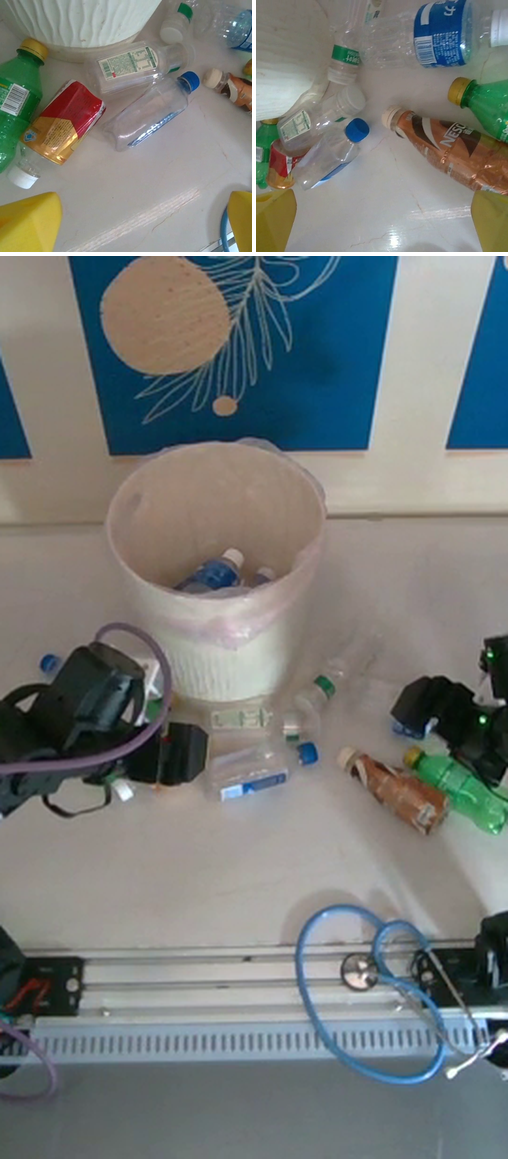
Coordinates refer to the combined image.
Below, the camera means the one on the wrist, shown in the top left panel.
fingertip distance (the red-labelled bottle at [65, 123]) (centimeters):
16.1
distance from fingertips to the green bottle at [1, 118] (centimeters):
19.0
